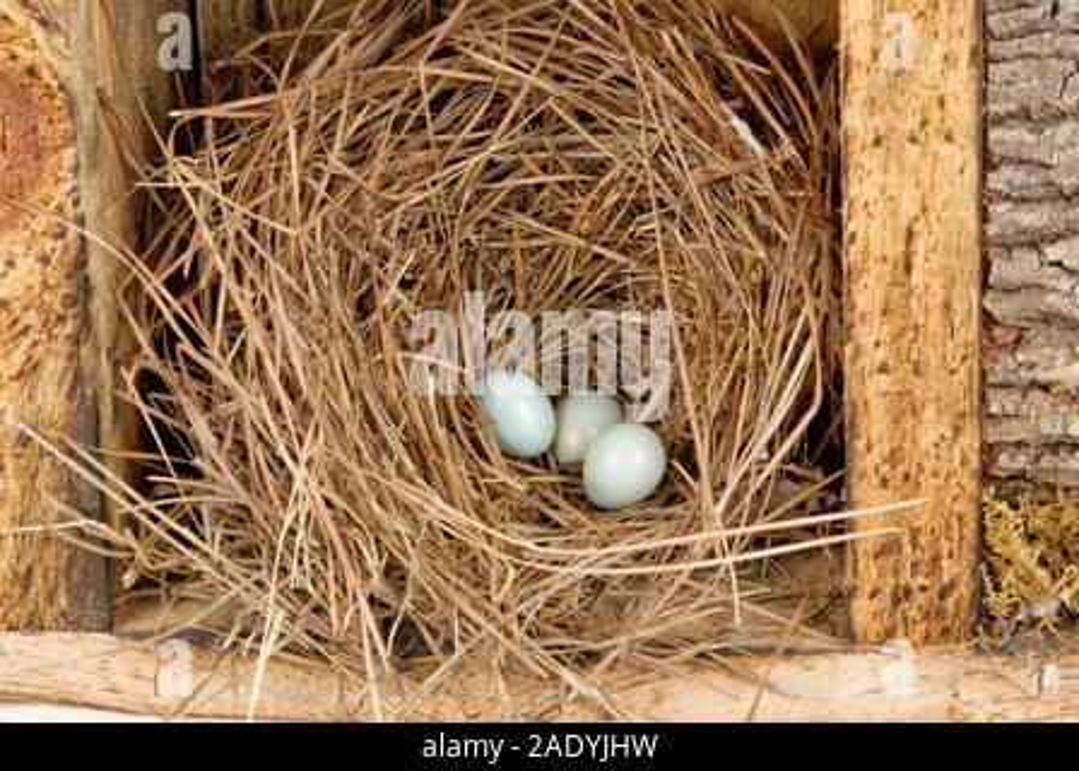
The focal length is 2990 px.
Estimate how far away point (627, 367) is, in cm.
68.4
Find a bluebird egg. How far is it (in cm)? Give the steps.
Location: (519, 413)
Opposite edges: (497, 372), (538, 454)
Span in pixels = sqrt((538 - 497)^2 + (454 - 372)^2) = 92 px
True span ≈ 2.0 cm
Depth = focal length * true span / span in pixels = 2990 * 2.0 / 92 = 65.0 cm
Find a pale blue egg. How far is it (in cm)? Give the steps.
Location: (625, 466)
Opposite edges: (593, 502), (653, 432)
Span in pixels = sqrt((653 - 593)^2 + (502 - 432)^2) = 92 px
True span ≈ 2.0 cm
Depth = focal length * true span / span in pixels = 2990 * 2.0 / 92 = 65.0 cm
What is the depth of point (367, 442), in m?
0.64
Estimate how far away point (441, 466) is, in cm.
64.0
